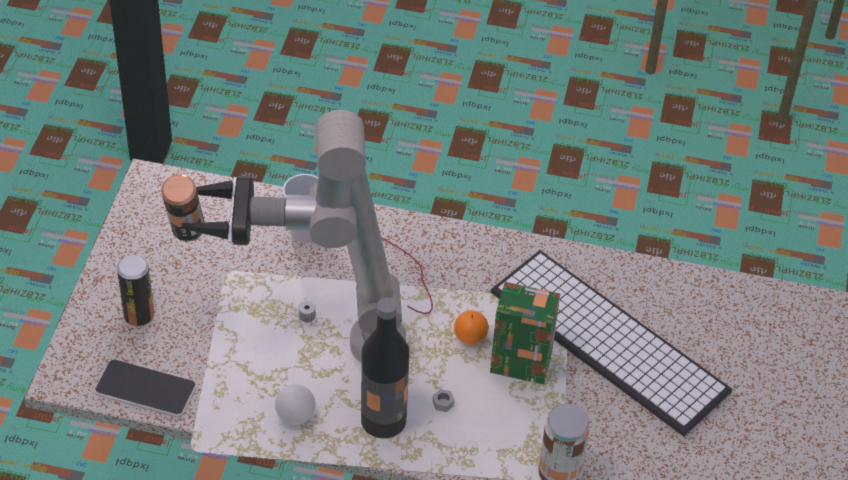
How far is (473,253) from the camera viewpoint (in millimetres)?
3255

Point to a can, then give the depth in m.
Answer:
(135, 290), 3.043 m

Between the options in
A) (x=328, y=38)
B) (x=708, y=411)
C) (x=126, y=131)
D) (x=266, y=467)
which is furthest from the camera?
(x=328, y=38)

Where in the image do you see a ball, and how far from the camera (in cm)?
(295, 404), 294.7 cm

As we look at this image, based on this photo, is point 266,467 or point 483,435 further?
point 266,467

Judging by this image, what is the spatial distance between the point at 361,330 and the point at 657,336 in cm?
51.0

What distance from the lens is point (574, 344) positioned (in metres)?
3.11

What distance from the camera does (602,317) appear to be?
3.14 metres

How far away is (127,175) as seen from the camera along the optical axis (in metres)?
3.35

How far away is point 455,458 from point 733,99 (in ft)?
7.16

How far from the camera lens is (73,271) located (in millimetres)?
4393

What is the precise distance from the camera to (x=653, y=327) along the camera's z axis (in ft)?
10.36

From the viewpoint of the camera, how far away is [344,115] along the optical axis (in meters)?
2.72

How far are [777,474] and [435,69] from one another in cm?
218.2

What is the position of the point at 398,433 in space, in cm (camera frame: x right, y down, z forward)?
(-4.2, 31.8, 298.7)

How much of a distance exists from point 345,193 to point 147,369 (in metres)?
0.54

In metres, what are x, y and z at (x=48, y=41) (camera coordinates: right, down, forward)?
(-1.018, -0.538, 4.921)

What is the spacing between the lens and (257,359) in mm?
3080

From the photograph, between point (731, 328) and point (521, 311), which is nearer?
point (521, 311)
